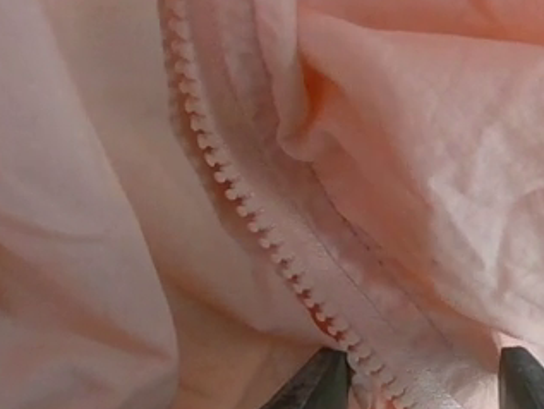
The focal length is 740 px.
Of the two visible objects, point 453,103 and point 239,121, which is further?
point 239,121

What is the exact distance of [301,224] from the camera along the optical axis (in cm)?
13.0

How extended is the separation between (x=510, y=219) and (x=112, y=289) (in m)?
0.060

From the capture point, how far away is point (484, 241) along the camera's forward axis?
0.371 ft

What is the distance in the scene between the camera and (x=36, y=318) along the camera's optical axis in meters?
0.114

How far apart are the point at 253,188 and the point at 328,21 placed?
0.101ft

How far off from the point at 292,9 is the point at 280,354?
62mm

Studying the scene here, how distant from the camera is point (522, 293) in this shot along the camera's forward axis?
120mm

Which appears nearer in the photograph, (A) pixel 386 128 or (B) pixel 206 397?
(A) pixel 386 128

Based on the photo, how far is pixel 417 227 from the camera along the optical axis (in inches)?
4.59

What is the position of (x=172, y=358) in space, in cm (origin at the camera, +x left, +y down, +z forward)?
(1.6, 2.5, 12.5)

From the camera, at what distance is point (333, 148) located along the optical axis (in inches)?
4.80

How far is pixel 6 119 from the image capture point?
100mm

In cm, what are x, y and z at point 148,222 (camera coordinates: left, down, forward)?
(1.9, 0.3, 12.6)

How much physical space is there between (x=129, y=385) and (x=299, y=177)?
43 mm

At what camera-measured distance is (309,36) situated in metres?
0.114

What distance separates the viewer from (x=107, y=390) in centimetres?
11.9

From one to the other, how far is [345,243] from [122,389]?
0.143 feet

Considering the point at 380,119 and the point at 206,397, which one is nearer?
the point at 380,119

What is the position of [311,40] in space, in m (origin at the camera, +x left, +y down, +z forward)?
(-0.006, -0.024, 0.114)

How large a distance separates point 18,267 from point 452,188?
6.2 centimetres
